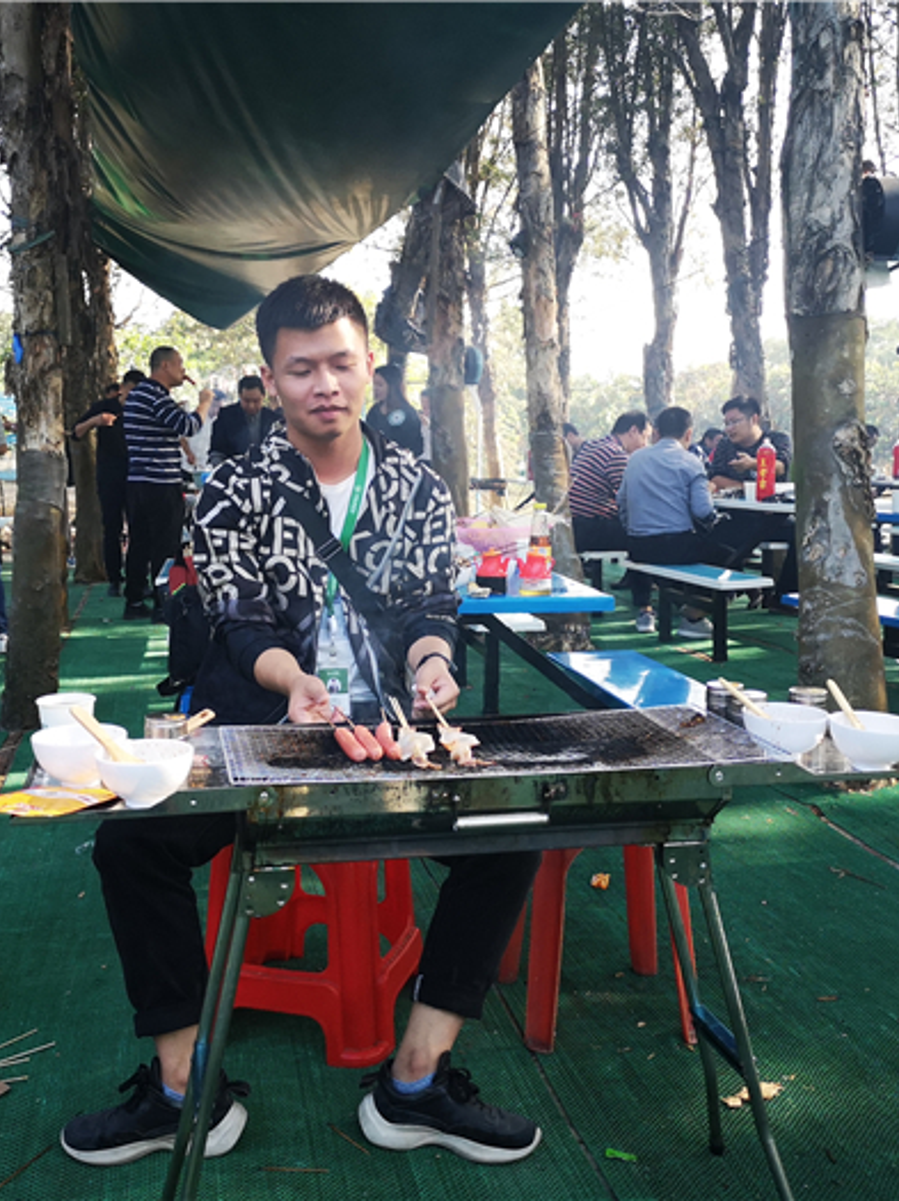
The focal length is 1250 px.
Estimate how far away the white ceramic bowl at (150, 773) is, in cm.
142.0
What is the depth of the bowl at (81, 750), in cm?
148.0
